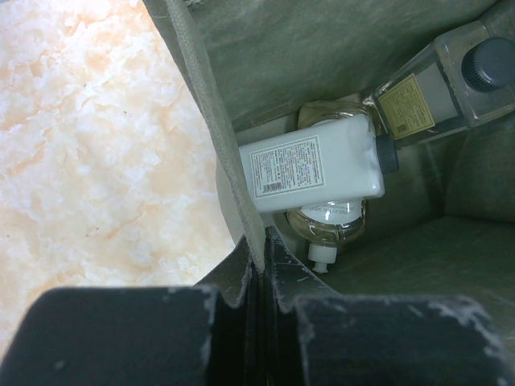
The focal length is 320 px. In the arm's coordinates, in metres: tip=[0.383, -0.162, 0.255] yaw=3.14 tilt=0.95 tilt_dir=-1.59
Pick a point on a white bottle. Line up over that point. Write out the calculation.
White bottle: at (330, 161)
Spot straight below the gripper: (263, 225)
Offset right in the picture ≈ 0.063 m
Offset up in the picture ≈ 0.061 m
Picture right, in the arm's axes = (cos(yaw), sin(yaw)) = (cos(3.14), sin(3.14)) = (-1.000, 0.002)
Picture up, in the arm's axes = (-sin(yaw), cos(yaw)) = (-0.002, -1.000)
Move = offset right × picture right + offset up × picture up = 0.063 × (-1.000, 0.002) + 0.061 × (-0.002, -1.000) = (-0.063, -0.061) m
New position = tip + move = (0.383, -0.162) + (-0.063, -0.061) = (0.320, -0.223) m
Distance to move = √((-0.063)² + (-0.061)²) = 0.088 m
Lined up before moving (within 0.02 m)? 0.088 ≥ 0.02, so no
